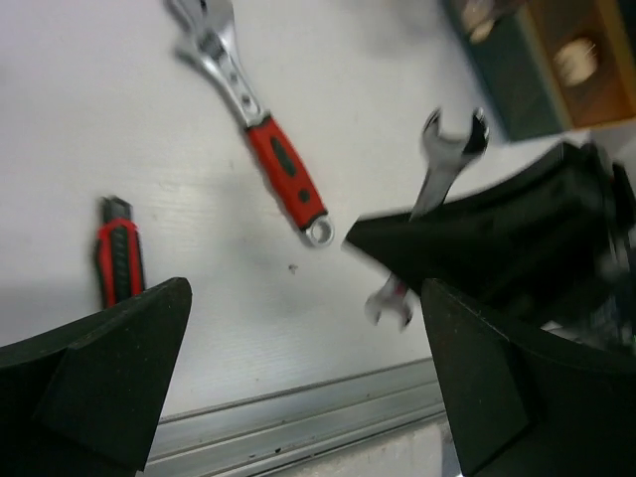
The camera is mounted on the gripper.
From the red-and-black utility knife seen at <117, 248>, is the red-handled adjustable wrench seen at <209, 42> down or up in the frame? Answer: Up.
Looking at this wrist camera image, in which direction, left or right, would the red-handled adjustable wrench seen at <209, 42> have to be shifted to sit in line with the gripper? Answer: Right.
Would the gripper be moving away from the red-and-black utility knife seen at <117, 248> if it traveled left? Answer: No.
If the gripper were moved 10cm forward, would its fingertips pass beyond the red-handled adjustable wrench seen at <209, 42>? Answer: No.
